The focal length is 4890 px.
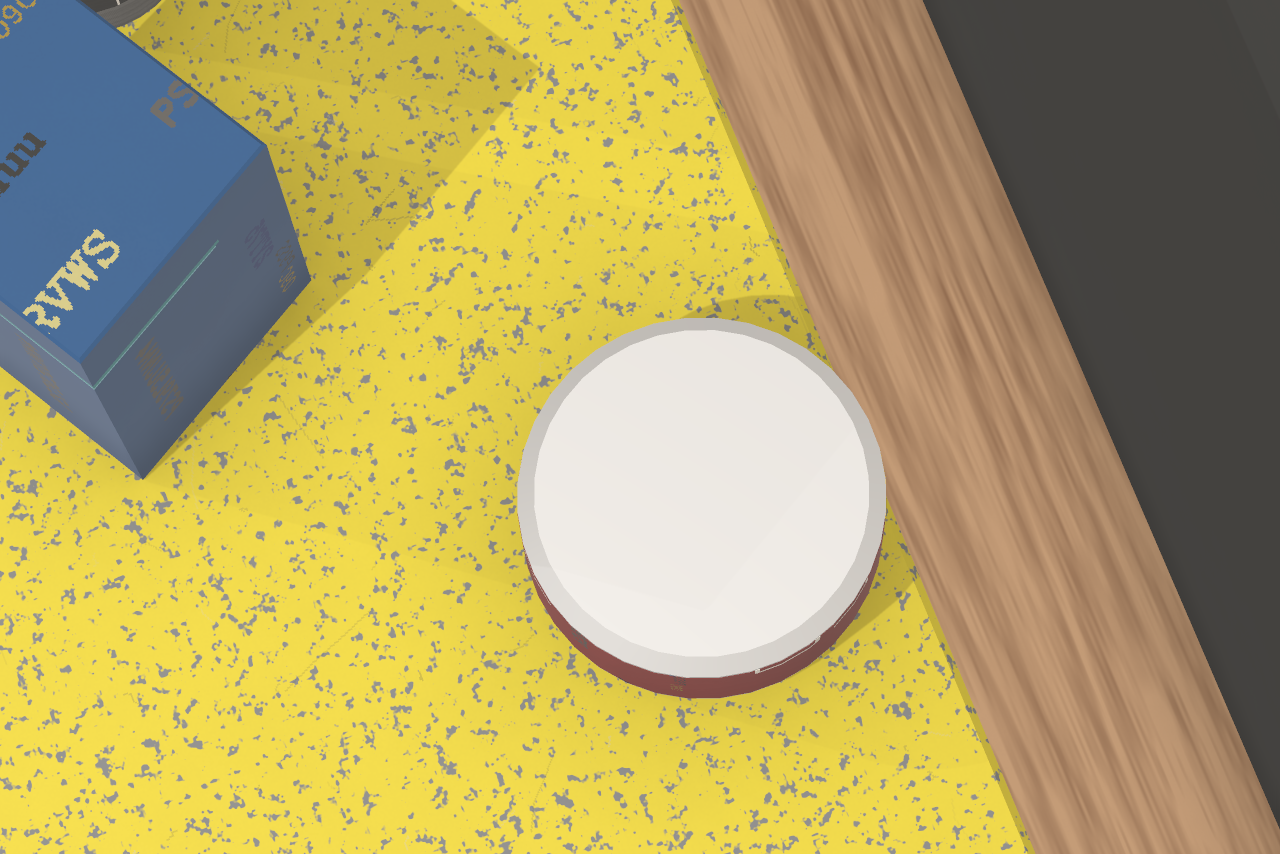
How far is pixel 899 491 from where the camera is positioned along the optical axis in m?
2.01

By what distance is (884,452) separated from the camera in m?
2.01

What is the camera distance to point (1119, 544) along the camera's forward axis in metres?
2.00

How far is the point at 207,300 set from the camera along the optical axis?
110.5 centimetres

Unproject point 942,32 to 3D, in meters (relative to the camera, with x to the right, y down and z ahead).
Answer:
(0.126, -0.164, 2.039)

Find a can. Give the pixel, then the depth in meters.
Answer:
[702, 507], 1.121 meters

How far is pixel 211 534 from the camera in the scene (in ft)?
3.80

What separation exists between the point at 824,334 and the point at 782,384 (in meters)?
0.90

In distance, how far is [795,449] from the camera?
3.686ft

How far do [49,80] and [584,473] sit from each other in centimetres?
15.5

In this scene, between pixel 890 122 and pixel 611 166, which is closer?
pixel 611 166

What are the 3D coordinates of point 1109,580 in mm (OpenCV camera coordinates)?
(192, 63, 1997)

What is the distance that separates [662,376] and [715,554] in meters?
0.04

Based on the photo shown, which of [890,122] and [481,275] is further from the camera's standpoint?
[890,122]

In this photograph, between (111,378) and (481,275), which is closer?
(111,378)

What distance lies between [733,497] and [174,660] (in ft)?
0.46

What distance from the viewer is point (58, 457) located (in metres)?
1.16

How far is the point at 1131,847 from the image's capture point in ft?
6.47
